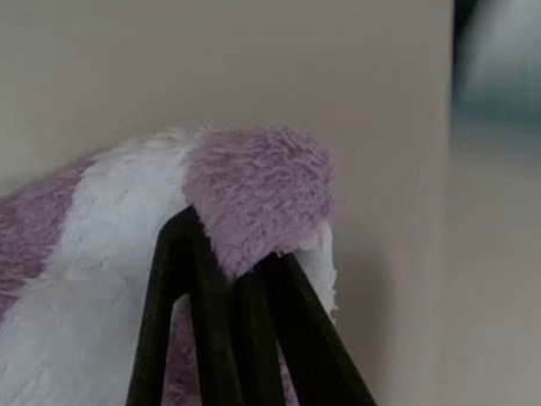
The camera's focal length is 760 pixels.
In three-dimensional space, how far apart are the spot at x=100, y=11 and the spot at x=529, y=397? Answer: 0.196 m
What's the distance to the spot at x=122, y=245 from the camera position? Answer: 0.127 m
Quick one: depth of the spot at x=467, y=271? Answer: 0.275 m
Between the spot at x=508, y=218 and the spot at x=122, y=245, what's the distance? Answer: 0.189 m
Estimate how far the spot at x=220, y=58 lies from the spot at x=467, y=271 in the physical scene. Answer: 0.113 m
